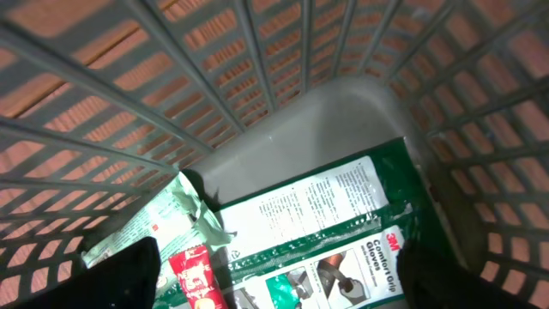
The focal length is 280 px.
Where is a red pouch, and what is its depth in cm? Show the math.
Pixel: (190, 262)
Opposite edges: (182, 288), (213, 276)
Size in pixels = √((213 - 182)² + (288 - 276)²) = 33 px
Physical size ≈ 2.9 cm
Depth = focal length × physical size / size in pixels = 280 × 2.9 / 33 = 24.6 cm
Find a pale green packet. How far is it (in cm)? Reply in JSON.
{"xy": [176, 219], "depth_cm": 24.9}
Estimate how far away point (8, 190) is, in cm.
14.4
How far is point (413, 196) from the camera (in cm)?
26.2
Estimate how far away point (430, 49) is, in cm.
20.0
